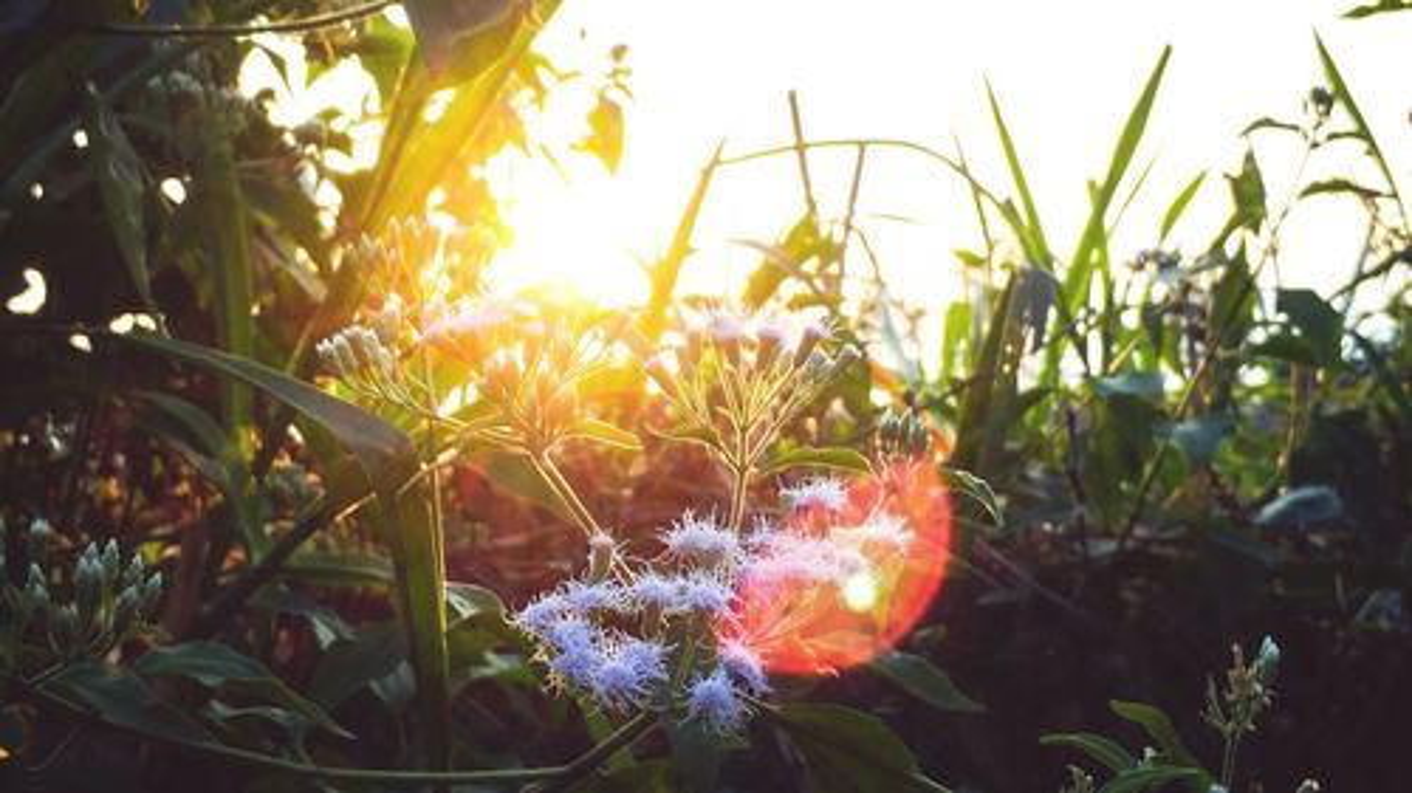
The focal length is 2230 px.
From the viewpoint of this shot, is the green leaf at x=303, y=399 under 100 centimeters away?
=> Yes
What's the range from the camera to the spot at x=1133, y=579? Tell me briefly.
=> Approximately 78 centimeters.
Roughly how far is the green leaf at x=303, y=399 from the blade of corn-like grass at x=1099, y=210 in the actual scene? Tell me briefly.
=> Straight line: 40 centimeters.
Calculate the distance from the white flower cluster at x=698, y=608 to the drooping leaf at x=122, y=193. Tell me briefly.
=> Roughly 22 centimeters in a straight line.
